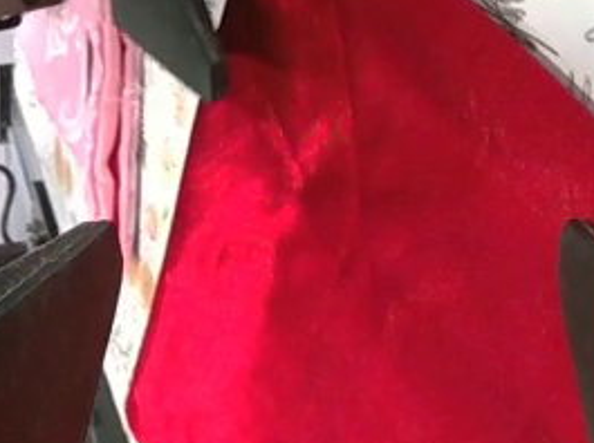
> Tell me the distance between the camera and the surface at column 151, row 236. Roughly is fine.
~428 millimeters
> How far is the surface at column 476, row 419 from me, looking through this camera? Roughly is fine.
~187 millimeters
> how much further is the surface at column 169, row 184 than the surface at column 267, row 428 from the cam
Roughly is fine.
~98 millimeters
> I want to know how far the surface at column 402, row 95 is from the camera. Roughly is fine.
~197 millimeters
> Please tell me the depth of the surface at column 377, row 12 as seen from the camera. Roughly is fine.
~202 millimeters
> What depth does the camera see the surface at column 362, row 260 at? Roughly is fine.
~222 millimeters
